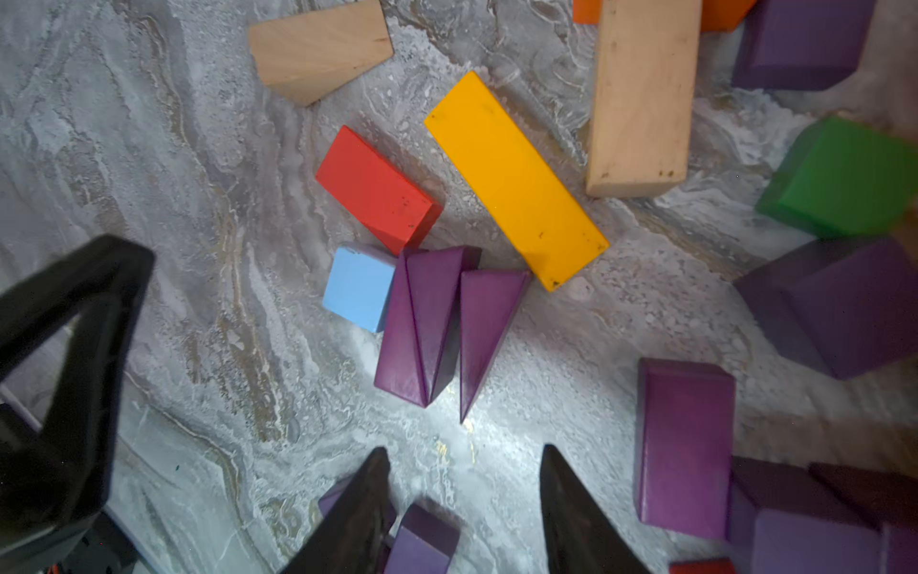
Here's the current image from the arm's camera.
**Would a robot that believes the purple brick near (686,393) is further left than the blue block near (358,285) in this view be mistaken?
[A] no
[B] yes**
B

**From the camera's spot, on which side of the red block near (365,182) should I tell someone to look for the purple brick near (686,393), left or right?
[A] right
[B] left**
A

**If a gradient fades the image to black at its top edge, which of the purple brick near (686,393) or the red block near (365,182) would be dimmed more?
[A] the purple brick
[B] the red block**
B

